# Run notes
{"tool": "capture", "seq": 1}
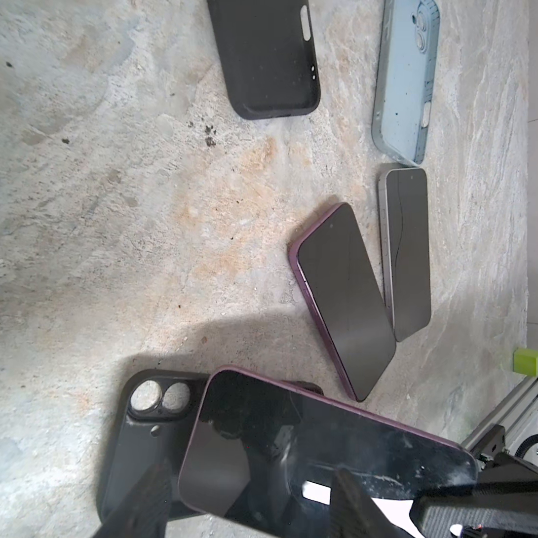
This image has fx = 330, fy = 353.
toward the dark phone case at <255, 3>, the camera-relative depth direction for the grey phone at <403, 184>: closer
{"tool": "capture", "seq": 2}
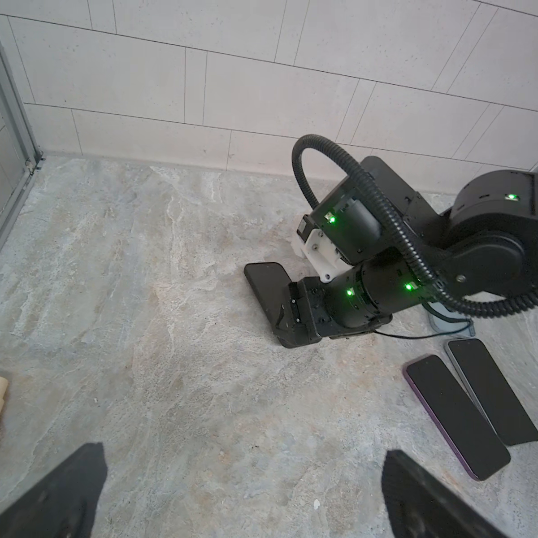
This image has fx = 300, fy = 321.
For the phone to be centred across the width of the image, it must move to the left.
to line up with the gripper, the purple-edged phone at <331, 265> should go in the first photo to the left.
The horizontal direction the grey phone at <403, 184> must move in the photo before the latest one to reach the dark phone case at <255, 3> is left.
